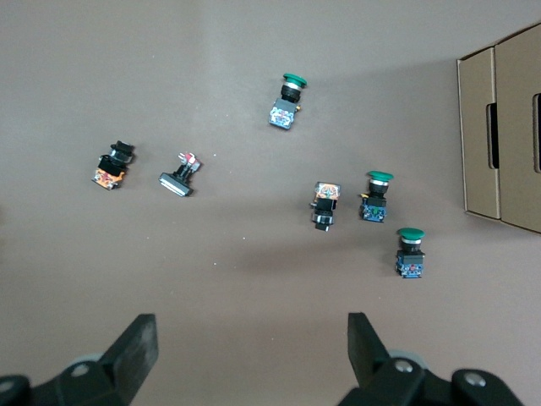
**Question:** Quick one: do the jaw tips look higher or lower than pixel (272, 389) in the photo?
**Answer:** The jaw tips are higher in the photo.

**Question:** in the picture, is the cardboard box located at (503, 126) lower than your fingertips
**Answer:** No.

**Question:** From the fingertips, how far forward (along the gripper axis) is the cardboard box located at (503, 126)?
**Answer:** The gripper's remaining advance to be level with the cardboard box located at (503, 126) is 0.271 m.

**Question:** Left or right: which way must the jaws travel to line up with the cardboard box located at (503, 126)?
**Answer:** To line up with the cardboard box located at (503, 126), the gripper must shift right.

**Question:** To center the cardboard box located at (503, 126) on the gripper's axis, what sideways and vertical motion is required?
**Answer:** The sideways and vertical offset from the gripper's axis to the cardboard box located at (503, 126) is 0.313 m right and 0.130 m up.

